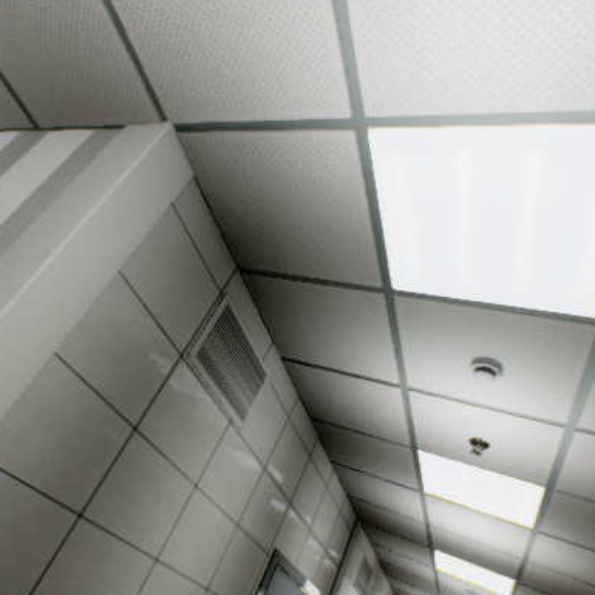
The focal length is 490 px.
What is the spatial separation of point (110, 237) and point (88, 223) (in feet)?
0.44

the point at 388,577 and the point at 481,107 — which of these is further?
the point at 388,577

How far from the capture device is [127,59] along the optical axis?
225 centimetres

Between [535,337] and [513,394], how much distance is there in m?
0.59

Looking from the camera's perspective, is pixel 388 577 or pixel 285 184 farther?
pixel 388 577

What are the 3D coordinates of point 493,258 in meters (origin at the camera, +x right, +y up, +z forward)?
(0.86, 0.16, 2.29)

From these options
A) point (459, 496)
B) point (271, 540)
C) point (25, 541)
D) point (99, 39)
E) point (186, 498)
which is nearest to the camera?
point (25, 541)

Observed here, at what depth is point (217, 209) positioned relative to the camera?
9.19 feet

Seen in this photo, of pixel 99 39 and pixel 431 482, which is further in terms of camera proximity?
pixel 431 482

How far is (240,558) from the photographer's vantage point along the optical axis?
3827 millimetres

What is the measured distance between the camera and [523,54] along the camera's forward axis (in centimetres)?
163

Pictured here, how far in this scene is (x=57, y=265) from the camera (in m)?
1.97

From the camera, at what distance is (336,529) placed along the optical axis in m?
5.95

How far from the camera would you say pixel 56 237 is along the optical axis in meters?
2.03

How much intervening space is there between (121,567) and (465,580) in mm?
5902

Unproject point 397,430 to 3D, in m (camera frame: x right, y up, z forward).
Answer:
(0.80, -1.10, 4.03)

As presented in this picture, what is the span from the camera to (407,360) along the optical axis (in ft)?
10.5

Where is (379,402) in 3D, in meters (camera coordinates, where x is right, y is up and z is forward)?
(0.61, -0.82, 3.79)

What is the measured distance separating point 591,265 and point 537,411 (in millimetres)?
1272

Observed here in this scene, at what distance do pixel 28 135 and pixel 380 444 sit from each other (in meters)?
3.59

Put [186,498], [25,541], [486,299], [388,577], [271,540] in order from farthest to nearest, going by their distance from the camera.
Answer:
[388,577], [271,540], [186,498], [486,299], [25,541]

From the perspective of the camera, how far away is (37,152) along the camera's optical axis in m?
2.74

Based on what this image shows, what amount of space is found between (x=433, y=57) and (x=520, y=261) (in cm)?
97
